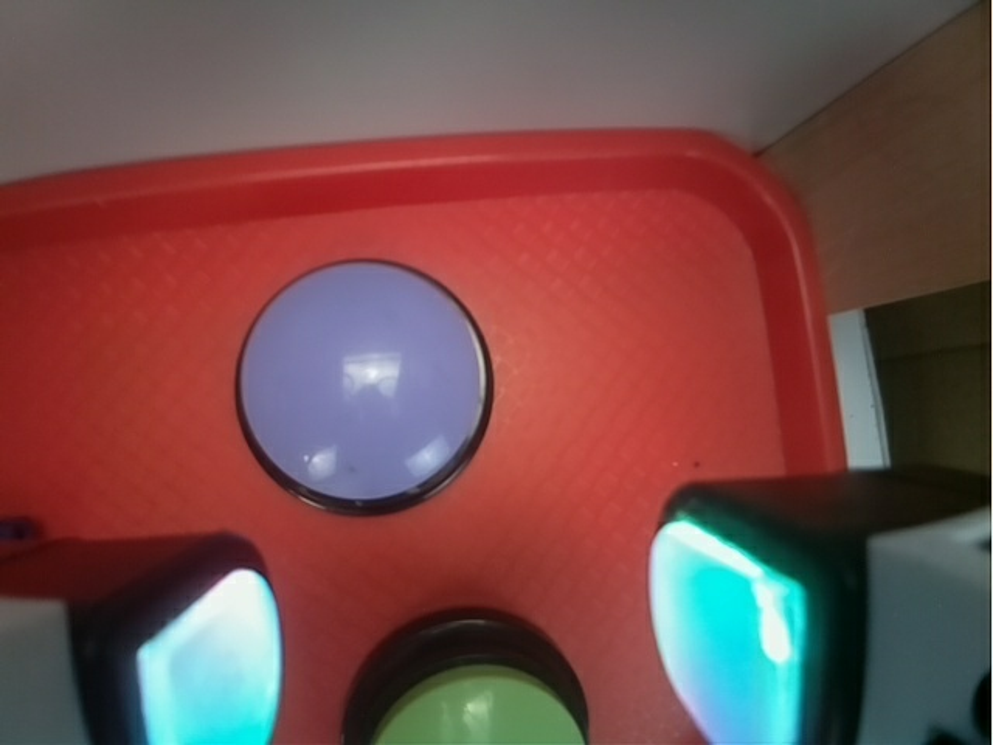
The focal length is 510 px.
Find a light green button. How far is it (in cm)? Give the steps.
Pixel: (474, 705)
Edge pixels: (394, 705), (563, 705)
Span in the image = 563 - 394 = 169 px
Physical span ≈ 5.1 cm
Depth = focal length × physical span / span in the image = 510 × 5.1 / 169 = 15.4 cm
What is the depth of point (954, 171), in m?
0.138
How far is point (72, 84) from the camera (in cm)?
12.4
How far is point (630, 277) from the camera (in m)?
0.203
